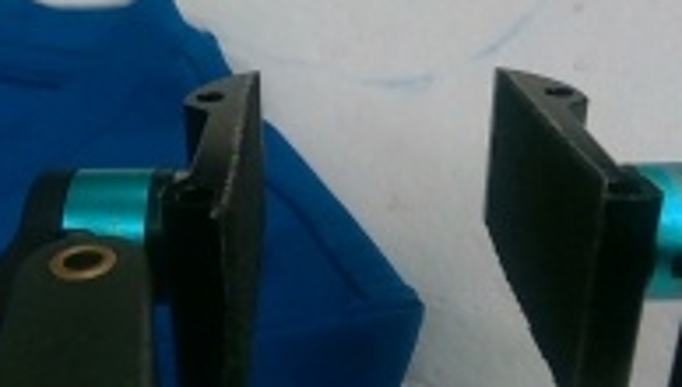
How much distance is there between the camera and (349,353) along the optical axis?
0.129 m

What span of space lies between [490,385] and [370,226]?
0.116 ft

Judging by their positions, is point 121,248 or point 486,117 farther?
point 486,117

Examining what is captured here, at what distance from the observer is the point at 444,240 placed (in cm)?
14.2

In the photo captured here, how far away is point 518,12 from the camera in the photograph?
16.7 cm

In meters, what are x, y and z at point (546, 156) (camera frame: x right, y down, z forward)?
(0.024, -0.004, 0.089)

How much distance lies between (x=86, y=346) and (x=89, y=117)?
0.104 meters

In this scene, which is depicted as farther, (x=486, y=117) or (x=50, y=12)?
(x=50, y=12)

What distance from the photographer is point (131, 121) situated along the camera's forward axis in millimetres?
153

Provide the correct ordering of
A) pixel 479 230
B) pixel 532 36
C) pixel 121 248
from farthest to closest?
pixel 532 36, pixel 479 230, pixel 121 248

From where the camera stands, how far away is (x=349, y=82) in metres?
0.162

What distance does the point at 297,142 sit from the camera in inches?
6.15

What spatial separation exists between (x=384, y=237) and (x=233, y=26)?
6.4 centimetres

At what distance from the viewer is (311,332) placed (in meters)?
0.121

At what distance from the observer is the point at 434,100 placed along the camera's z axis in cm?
15.8

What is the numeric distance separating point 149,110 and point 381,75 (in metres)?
0.049

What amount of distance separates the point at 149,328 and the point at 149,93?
0.323 ft

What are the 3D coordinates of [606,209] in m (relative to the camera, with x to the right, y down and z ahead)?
(0.026, 0.001, 0.076)

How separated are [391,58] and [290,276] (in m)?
0.057

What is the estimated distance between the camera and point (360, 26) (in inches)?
6.67

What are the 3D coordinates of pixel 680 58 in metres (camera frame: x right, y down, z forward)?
(0.069, -0.028, 0.157)

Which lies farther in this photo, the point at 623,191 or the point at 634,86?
the point at 634,86

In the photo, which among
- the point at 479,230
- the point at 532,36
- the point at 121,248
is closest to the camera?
the point at 121,248
